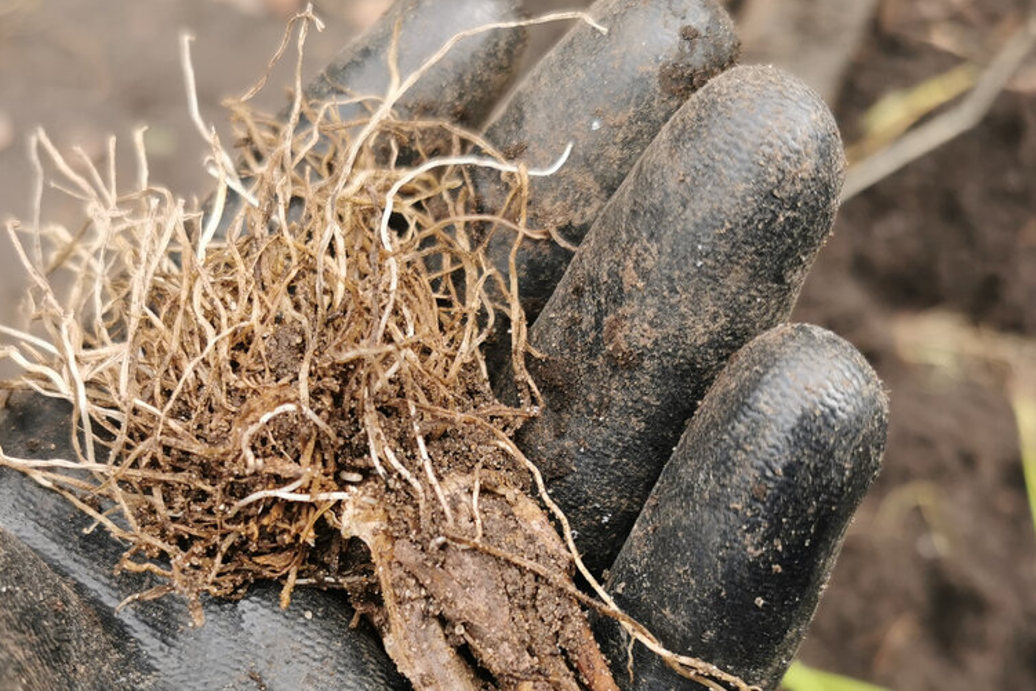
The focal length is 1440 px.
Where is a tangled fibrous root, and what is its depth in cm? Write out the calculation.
Pixel: (269, 337)
Edges: (71, 491), (506, 163)
Span in the image = sqrt((506 - 71)^2 + (491 - 163)^2) = 545 px
Actual span ≈ 7.0 cm
Distance from the camera = focal length * actual span / span in the image = 1440 * 7.0 / 545 = 18.5 cm
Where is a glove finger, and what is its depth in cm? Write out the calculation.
Pixel: (678, 291)
Edges: (563, 509), (792, 82)
Span in the image = sqrt((792 - 563)^2 + (509 - 82)^2) = 485 px
Actual span ≈ 5.8 cm
Distance from the camera = focal length * actual span / span in the image = 1440 * 5.8 / 485 = 17.2 cm
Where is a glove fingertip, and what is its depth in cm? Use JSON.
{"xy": [745, 534], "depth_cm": 16.3}
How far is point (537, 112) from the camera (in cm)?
19.3
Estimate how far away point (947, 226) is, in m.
0.26
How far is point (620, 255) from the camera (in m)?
0.17
